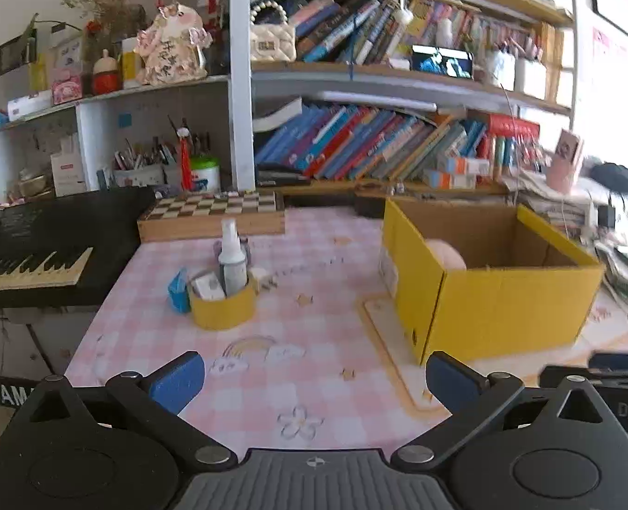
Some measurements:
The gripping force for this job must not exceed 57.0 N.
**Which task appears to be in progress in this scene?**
The task appears to involve moving items between the tabletop and an open box, although no object is currently held by the gripper.

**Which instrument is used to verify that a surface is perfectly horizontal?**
A spirit level

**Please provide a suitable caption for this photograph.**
A robotic gripper faces a cluttered table beneath shelves filled with books.

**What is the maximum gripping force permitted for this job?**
57.0 N

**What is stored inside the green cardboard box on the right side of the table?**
The cardboard box is yellow rather than green, and a rounded pink object is partly visible in it.

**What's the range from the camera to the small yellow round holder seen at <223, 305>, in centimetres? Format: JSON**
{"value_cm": 39}

